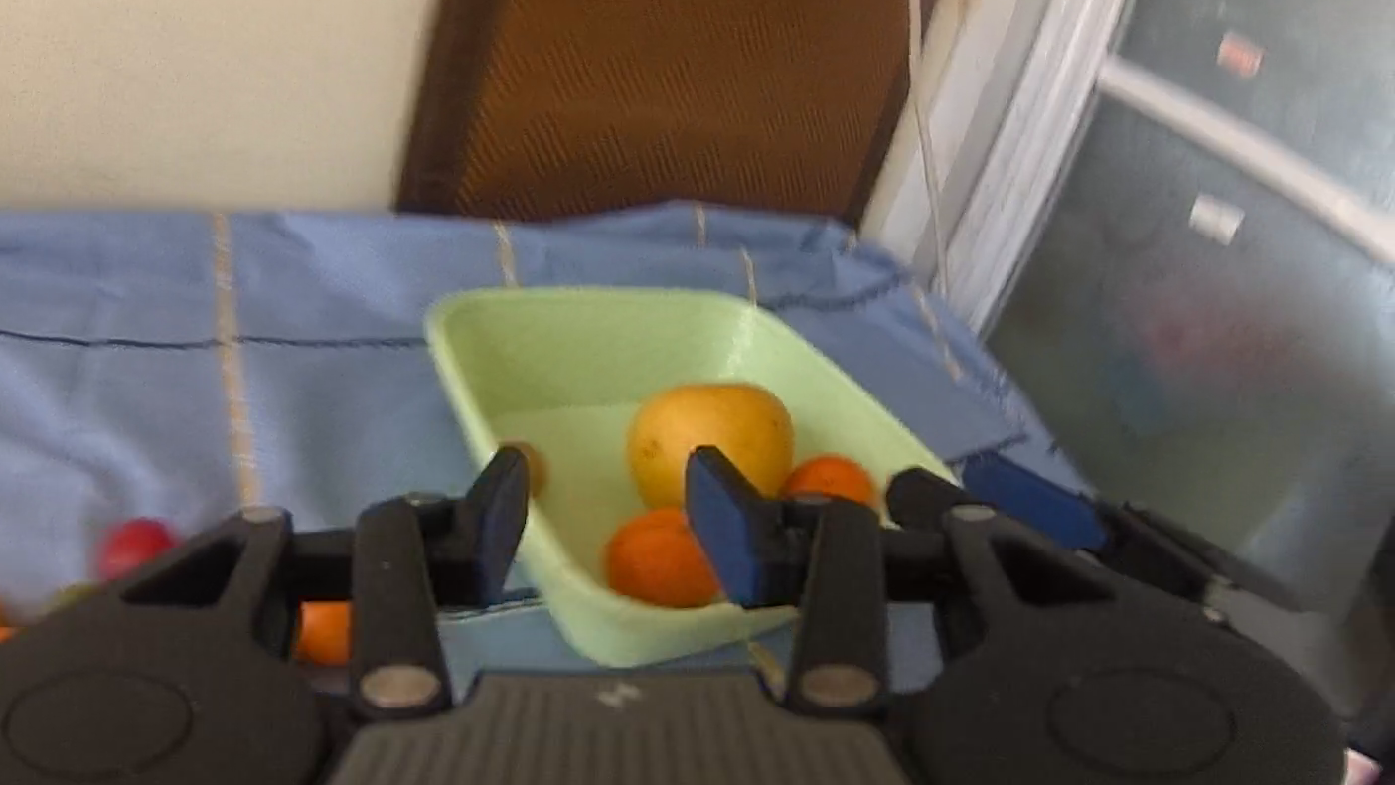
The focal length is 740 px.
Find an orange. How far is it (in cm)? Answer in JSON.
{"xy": [658, 562], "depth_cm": 21.6}
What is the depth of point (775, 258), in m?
0.490
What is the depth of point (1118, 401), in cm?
47.2
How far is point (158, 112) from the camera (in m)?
0.327
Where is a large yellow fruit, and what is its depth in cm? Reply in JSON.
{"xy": [746, 423], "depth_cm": 25.2}
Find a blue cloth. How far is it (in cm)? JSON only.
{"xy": [73, 405], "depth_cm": 23.1}
